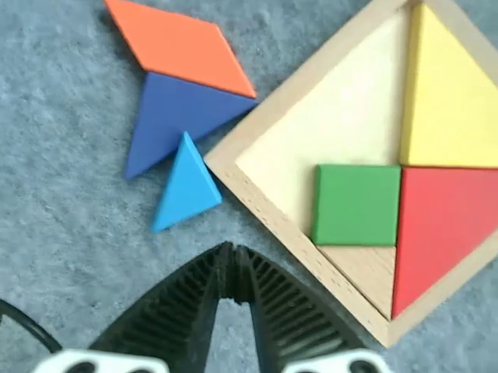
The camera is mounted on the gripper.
Give your best guess for how wide the green square is.
roughly 3.6 cm

I'd like to know the distance between the red triangle at (x=443, y=234) and the light blue triangle at (x=185, y=183).
roughly 11.3 cm

I'm wondering how far the yellow triangle at (x=451, y=93) is from the dark blue triangle at (x=175, y=116).
roughly 11.6 cm

